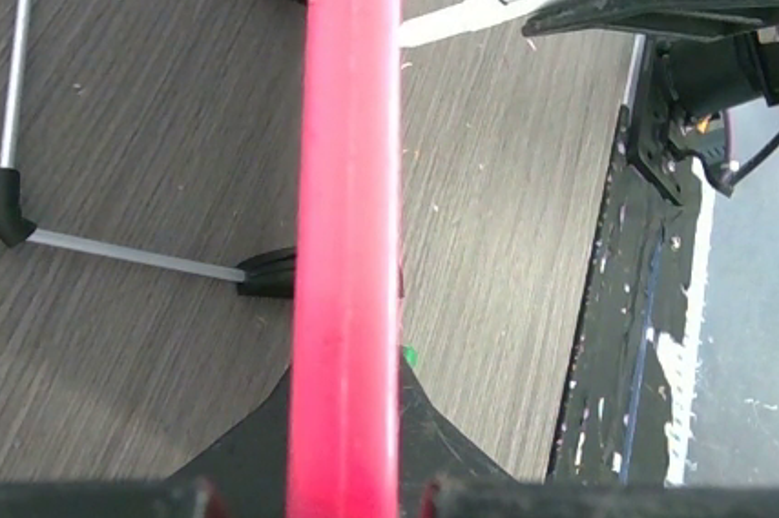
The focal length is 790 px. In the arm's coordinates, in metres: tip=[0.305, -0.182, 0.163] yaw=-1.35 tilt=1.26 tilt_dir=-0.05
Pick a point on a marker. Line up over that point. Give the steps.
Marker: at (486, 11)
Where the gripper would land: (60, 417)
Offset right in the image: about 0.074 m
Offset up in the image: about 0.120 m
Image right, in the arm's axes = (cos(yaw), sin(yaw)) = (cos(-1.35), sin(-1.35)) = (0.219, -0.976)
Image up, in the arm's axes = (-sin(yaw), cos(yaw)) = (0.976, 0.219)
Move = offset right * image right + offset up * image up = 0.074 * (0.219, -0.976) + 0.120 * (0.976, 0.219) = (0.133, -0.046) m
Goal = tip + move = (0.305, -0.182) + (0.133, -0.046) = (0.438, -0.228) m
Length of the move = sqrt(0.133^2 + (-0.046)^2) = 0.141 m
Lined up before moving (within 0.02 m)? 0.141 >= 0.02, so no
